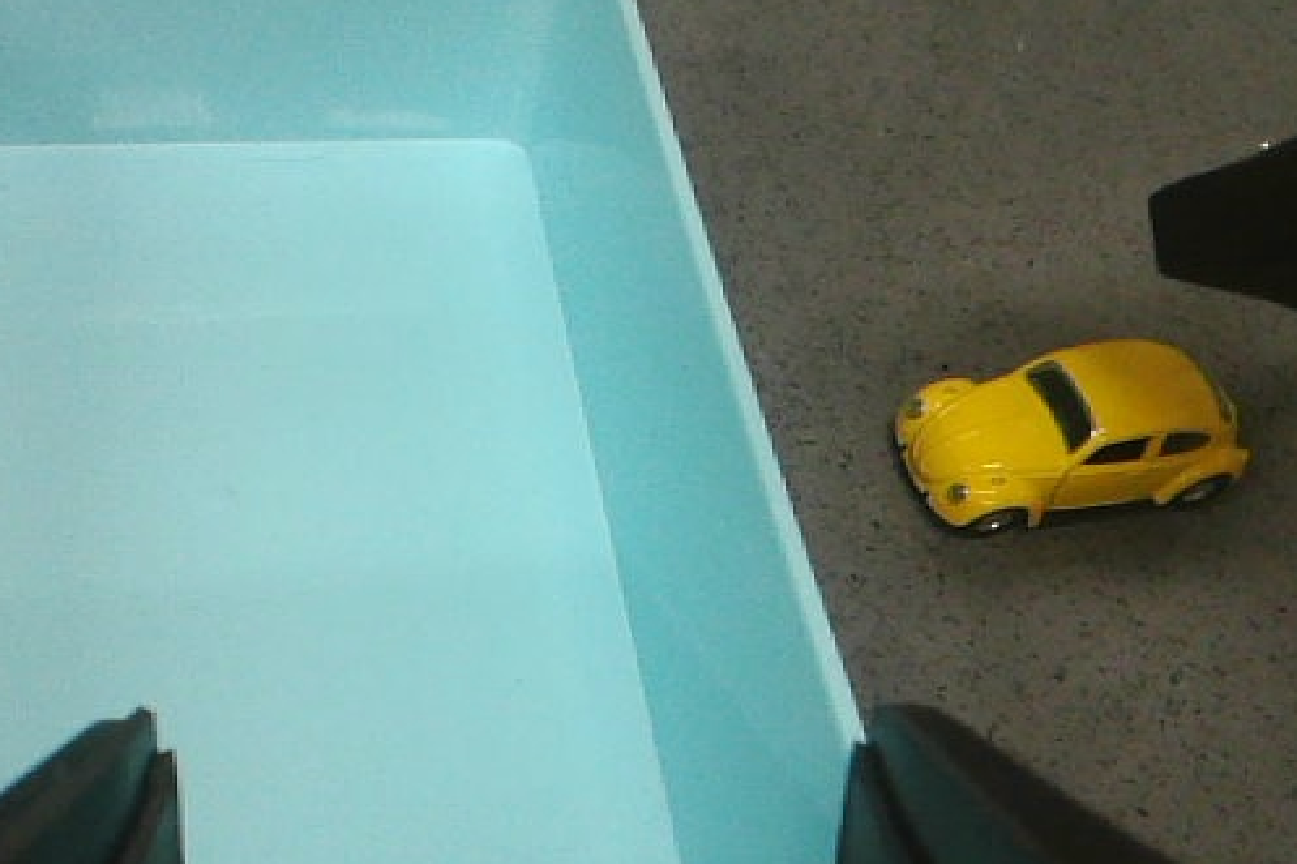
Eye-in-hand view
The yellow beetle has a width of 5 cm.
In the real world, the longest dimension of the yellow beetle is about 9 cm.
